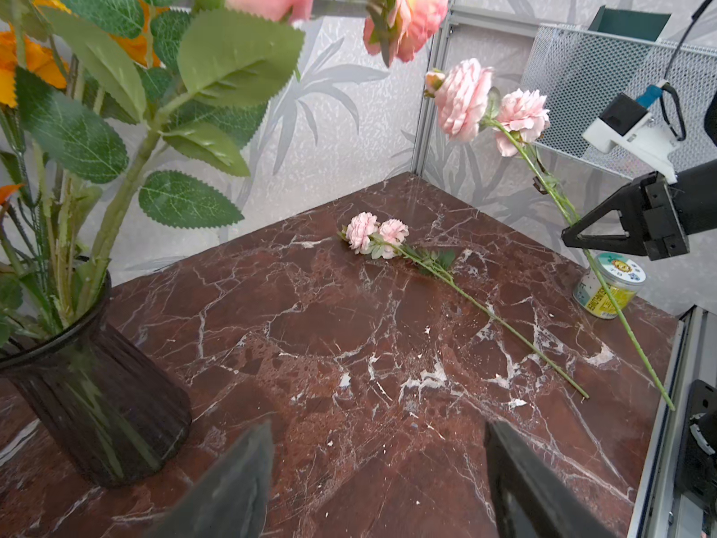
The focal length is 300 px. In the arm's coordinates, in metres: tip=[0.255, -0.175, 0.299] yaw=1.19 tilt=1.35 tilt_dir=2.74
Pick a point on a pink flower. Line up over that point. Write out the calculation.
Pink flower: at (462, 99)
Going straight down, the gripper lands: below the picture
Gap right in the picture ≈ 0.085 m
Gap up in the picture ≈ 0.305 m
Picture right, in the arm's axes = (cos(yaw), sin(yaw)) = (cos(1.19), sin(1.19)) = (0.372, 0.928)
Picture up, in the arm's axes = (-sin(yaw), cos(yaw)) = (-0.928, 0.372)
Move = gap right · picture right + gap up · picture up = 0.085 · (0.372, 0.928) + 0.305 · (-0.928, 0.372) = (-0.251, 0.192) m
Goal = tip + move = (0.255, -0.175) + (-0.251, 0.192) = (0.004, 0.017) m
Distance to move = √((-0.251)² + 0.192²) = 0.316 m
Already lined up (within 0.02 m)? 0.316 ≥ 0.02, so no
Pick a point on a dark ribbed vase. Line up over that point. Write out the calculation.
Dark ribbed vase: at (88, 394)
Going straight down, the gripper lands: below the picture
Gap right in the picture ≈ -0.217 m
Gap up in the picture ≈ 0.082 m
Picture right, in the arm's axes = (cos(yaw), sin(yaw)) = (cos(1.19), sin(1.19)) = (0.372, 0.928)
Picture up, in the arm's axes = (-sin(yaw), cos(yaw)) = (-0.928, 0.372)
Move = gap right · picture right + gap up · picture up = -0.217 · (0.372, 0.928) + 0.082 · (-0.928, 0.372) = (-0.157, -0.171) m
Goal = tip + move = (0.255, -0.175) + (-0.157, -0.171) = (0.098, -0.346) m
Distance to move = √((-0.157)² + (-0.171)²) = 0.232 m
Already lined up (within 0.02 m)? 0.232 ≥ 0.02, so no
